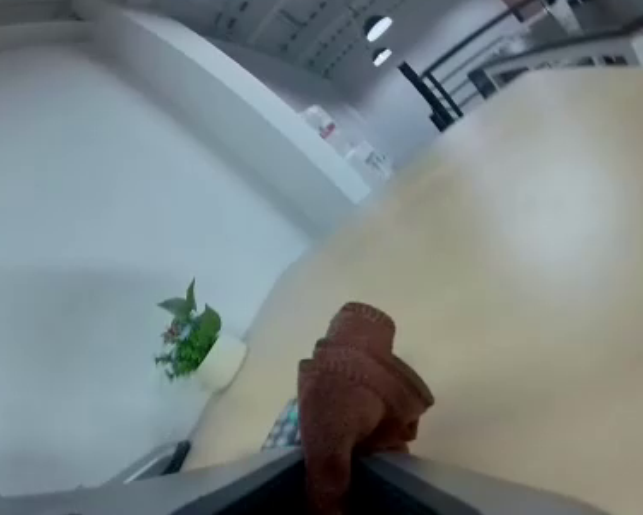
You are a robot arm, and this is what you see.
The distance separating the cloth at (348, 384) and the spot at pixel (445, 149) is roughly 56 cm.
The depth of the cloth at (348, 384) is 9 cm.
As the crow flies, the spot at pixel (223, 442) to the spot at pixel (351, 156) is 189 cm.
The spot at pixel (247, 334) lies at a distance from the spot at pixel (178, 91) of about 130 cm.
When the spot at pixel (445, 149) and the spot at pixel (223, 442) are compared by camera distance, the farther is the spot at pixel (445, 149).
